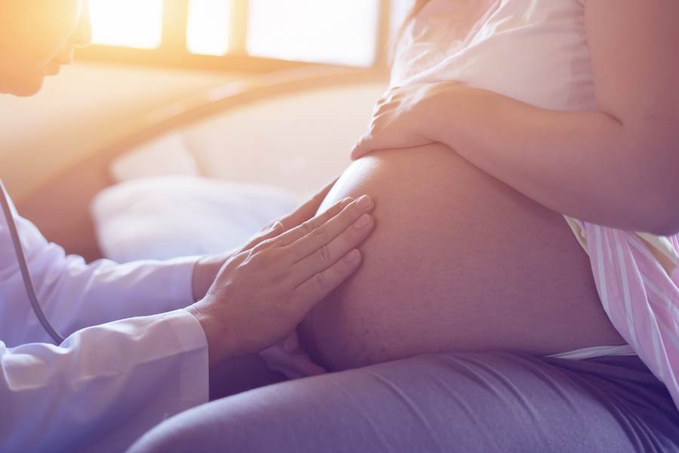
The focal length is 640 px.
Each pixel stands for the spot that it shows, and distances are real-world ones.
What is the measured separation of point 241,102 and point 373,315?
1607 mm

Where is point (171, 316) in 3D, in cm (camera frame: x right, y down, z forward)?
(-19, 10, 74)

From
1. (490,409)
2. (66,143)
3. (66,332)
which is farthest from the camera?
(66,143)

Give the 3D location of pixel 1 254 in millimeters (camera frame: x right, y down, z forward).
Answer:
(-512, 43, 970)

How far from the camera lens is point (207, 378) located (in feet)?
2.38

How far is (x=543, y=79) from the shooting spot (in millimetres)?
706

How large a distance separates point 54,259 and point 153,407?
48 centimetres

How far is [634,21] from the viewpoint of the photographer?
585 mm

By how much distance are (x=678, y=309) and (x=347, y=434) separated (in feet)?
1.33

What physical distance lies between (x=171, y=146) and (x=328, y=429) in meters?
1.68

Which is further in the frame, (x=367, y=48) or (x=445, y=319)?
(x=367, y=48)

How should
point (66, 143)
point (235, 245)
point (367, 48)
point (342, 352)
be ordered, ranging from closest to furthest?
point (342, 352), point (235, 245), point (66, 143), point (367, 48)

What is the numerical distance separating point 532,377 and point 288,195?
1.31m

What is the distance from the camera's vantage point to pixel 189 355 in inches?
28.2

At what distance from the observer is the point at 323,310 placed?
797mm

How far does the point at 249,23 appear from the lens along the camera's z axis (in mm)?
2426

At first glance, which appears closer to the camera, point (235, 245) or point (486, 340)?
point (486, 340)

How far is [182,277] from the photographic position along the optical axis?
3.31 ft

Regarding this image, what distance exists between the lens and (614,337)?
71 centimetres

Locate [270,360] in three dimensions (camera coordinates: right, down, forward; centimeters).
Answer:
(-9, 18, 86)

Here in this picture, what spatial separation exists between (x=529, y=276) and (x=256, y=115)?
167 centimetres

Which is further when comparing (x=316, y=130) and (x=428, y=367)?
(x=316, y=130)

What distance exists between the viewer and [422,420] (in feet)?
1.87
